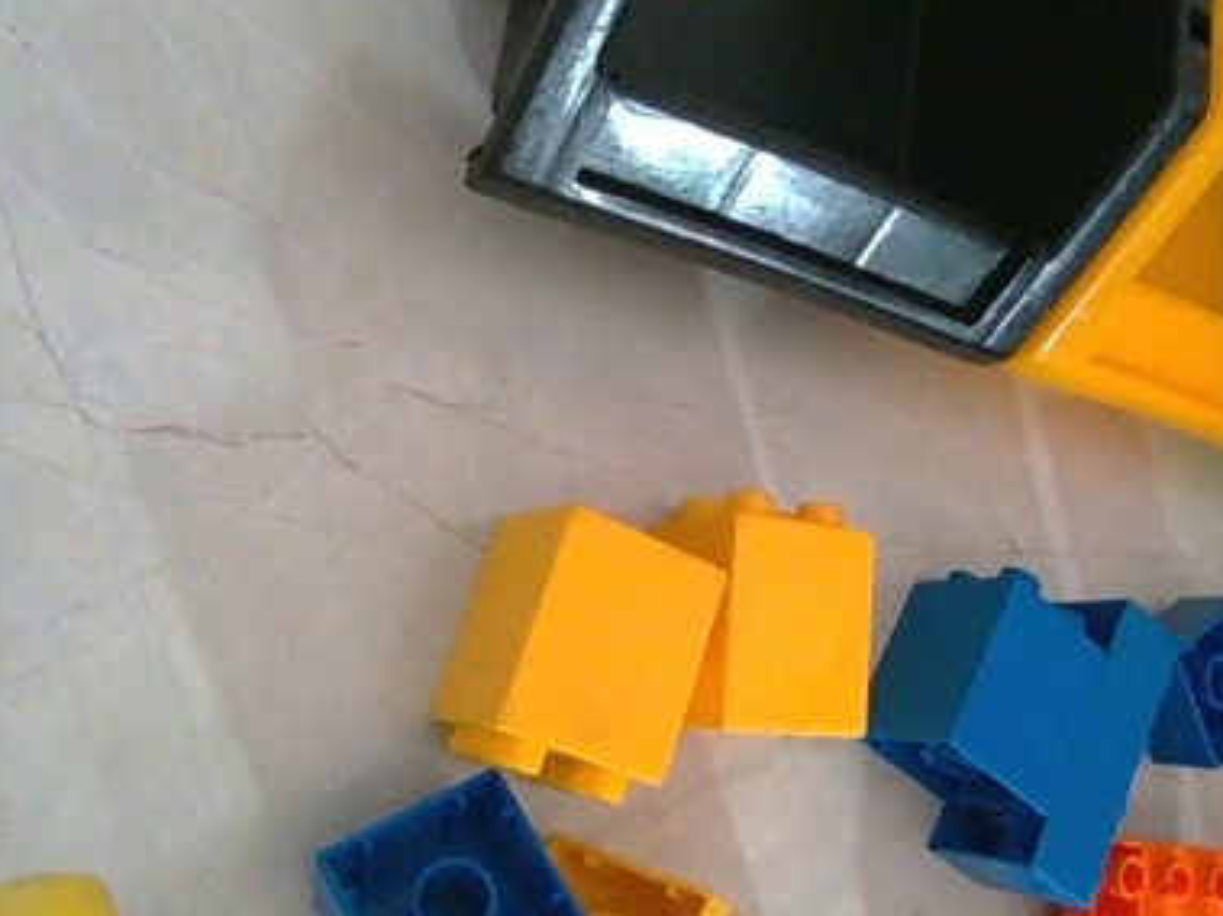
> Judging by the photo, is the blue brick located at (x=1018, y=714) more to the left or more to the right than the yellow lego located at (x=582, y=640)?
right
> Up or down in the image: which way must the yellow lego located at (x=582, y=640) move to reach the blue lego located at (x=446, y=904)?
down
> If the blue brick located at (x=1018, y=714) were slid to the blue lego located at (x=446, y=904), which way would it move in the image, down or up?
down
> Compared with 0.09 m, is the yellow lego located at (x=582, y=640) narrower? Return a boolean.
true
